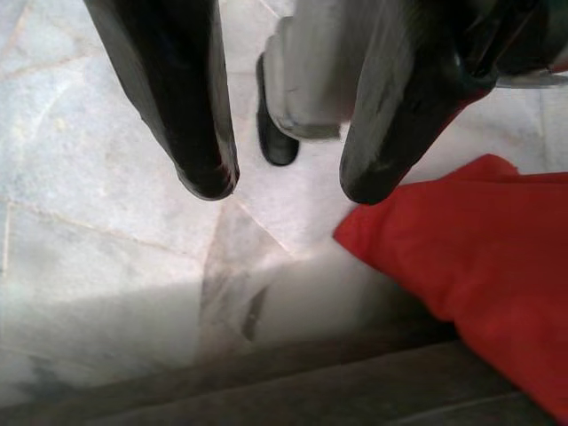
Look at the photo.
A string stretched from the spot at pixel (53,305) to the pillow located at (469,258) would measure 63.5 cm.
A string stretched from the spot at pixel (106,98) to the spot at pixel (451,388) would measure 61.6 cm.
A string stretched from the spot at pixel (37,365) to the spot at pixel (474,374) would measure 66.0 cm.
A string stretched from the spot at pixel (367,265) to the spot at pixel (358,299) would measure 6.8 cm.
Along the camera's viewing axis, the pillow located at (469,258) is 36.6 cm out.
